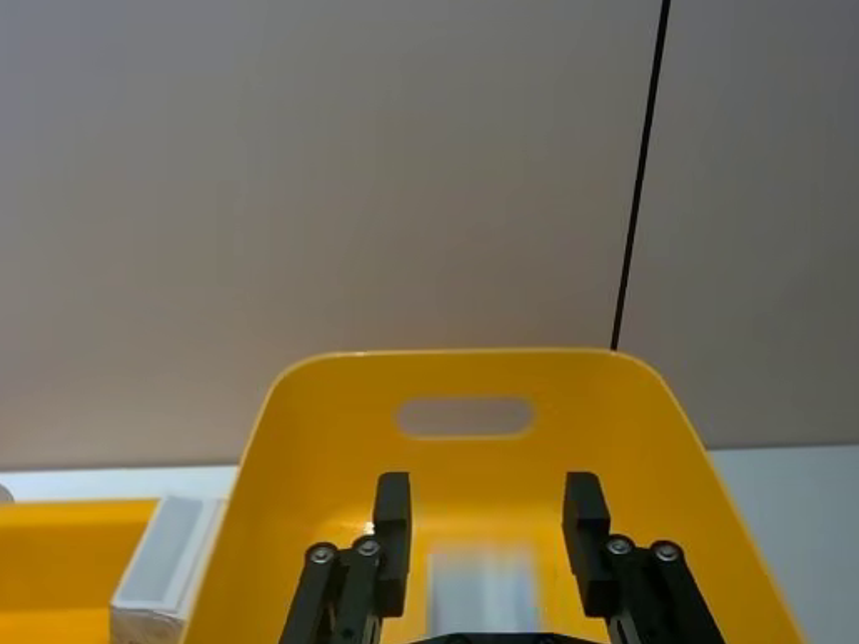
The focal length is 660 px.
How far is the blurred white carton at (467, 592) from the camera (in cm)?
37.8
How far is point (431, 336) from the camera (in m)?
0.41
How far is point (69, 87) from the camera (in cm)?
31.8
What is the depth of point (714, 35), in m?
0.31
